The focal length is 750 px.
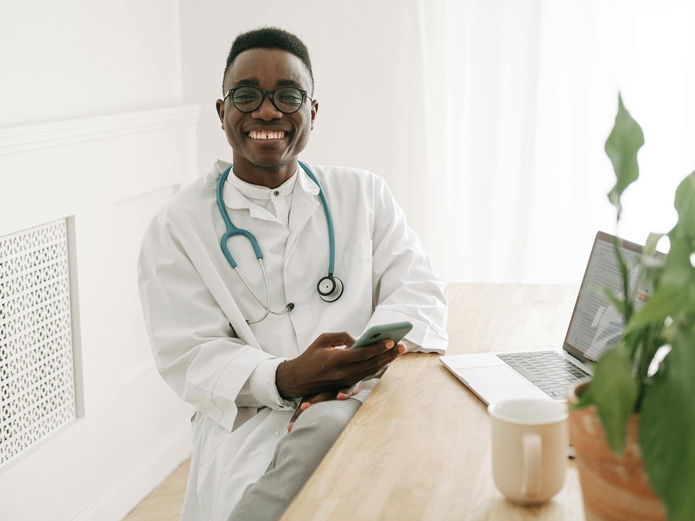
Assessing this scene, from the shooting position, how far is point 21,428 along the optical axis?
2099mm

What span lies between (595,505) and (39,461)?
5.93 ft

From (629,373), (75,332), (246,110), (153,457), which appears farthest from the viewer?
(153,457)

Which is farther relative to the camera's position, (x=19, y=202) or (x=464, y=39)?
(x=464, y=39)

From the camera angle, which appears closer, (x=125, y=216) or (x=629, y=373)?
(x=629, y=373)

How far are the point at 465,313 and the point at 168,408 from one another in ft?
5.05

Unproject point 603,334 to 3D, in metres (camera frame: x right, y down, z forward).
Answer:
(0.48, 0.14, 1.39)

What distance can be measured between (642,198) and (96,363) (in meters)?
2.01

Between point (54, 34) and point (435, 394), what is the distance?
5.35 feet

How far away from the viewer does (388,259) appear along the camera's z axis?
183cm

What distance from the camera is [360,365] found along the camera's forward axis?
1451 millimetres

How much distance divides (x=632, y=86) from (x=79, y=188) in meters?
1.96

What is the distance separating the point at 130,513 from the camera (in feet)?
8.54

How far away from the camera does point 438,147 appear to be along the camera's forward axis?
9.67 feet

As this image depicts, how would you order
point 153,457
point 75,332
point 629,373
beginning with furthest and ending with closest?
point 153,457
point 75,332
point 629,373

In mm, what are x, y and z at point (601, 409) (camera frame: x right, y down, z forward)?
(232, 137, 679)

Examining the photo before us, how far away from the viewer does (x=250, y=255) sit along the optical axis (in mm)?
1728

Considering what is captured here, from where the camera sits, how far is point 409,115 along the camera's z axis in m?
2.96

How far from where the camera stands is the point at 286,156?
184 centimetres

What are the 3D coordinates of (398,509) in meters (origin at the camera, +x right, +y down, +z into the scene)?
(0.06, 0.31, 0.94)

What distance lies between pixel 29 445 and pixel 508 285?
143 cm

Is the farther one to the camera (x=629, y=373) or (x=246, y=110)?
(x=246, y=110)

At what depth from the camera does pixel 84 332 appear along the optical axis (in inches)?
92.9
